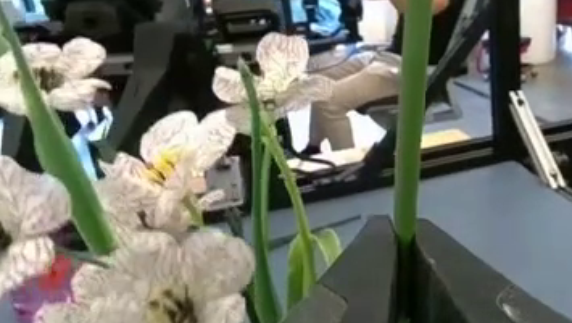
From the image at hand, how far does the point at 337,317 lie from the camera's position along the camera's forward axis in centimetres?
6.5

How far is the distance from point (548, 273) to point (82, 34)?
1.470ft

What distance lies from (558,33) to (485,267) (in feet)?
17.278

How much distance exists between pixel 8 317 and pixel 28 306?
3.9 cm

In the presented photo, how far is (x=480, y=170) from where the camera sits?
29.31 inches

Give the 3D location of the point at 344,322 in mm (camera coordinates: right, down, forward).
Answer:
(7, 20, 64)

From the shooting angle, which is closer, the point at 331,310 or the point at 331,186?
the point at 331,310

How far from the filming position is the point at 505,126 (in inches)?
28.84

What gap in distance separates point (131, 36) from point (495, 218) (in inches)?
18.98

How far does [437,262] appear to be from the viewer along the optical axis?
0.081 meters

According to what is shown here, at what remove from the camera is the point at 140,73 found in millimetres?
252

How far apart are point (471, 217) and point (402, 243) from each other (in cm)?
56.7

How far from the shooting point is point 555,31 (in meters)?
4.548

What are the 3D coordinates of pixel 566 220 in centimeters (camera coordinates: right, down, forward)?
(32.5, 6.9, 56.9)

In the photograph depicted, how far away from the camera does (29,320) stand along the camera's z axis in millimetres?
570

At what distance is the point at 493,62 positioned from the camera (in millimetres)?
704

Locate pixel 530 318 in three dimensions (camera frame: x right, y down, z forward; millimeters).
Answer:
(30, 19, 61)

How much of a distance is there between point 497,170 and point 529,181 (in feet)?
0.198

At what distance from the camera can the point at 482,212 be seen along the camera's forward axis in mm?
622
